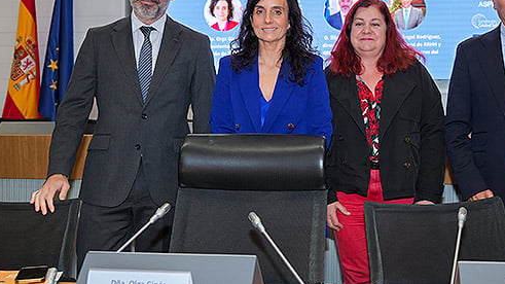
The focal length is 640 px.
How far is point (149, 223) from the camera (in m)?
1.56
